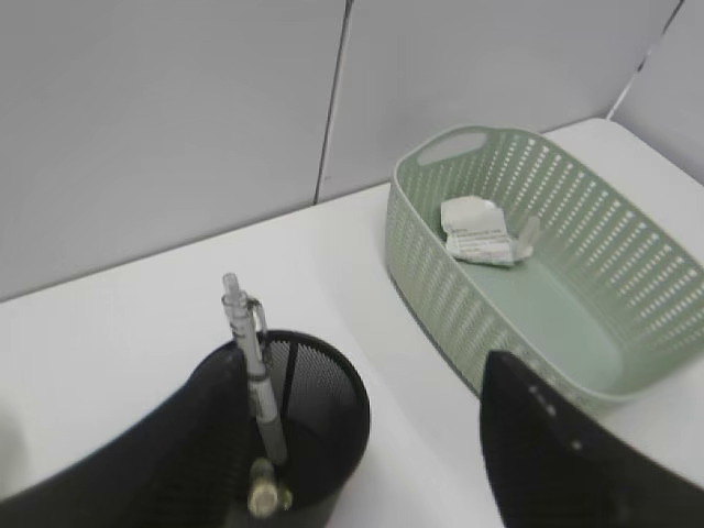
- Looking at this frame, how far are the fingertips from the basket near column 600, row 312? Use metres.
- Roughly 0.339 m.
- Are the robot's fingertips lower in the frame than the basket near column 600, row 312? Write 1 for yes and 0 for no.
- 1.
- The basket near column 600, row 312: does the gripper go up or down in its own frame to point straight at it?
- Down.
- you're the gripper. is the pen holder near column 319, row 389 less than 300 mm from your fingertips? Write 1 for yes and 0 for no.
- 1
